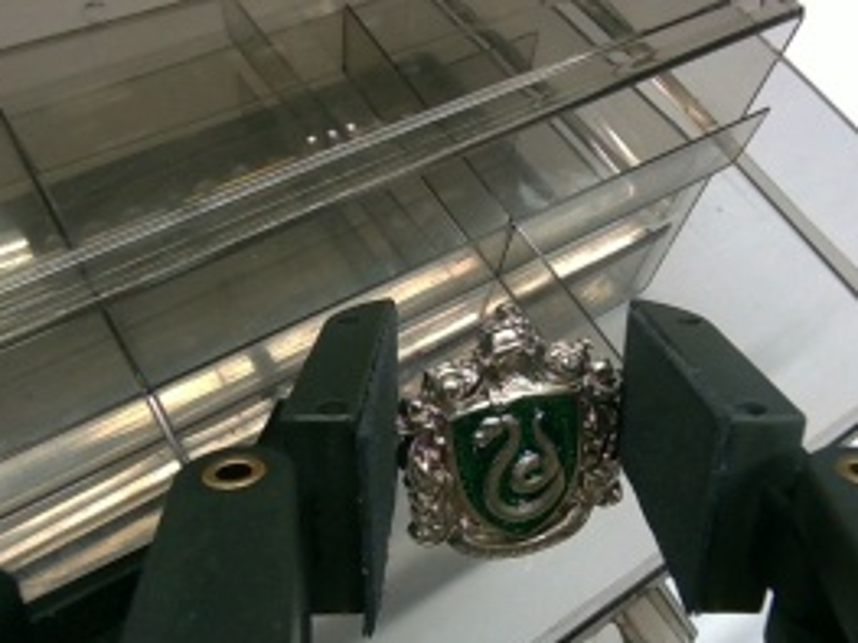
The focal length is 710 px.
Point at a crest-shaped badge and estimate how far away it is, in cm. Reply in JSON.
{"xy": [507, 422], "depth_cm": 10.2}
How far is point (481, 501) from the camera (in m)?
0.107
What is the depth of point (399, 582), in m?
0.193
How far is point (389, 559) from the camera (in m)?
0.196
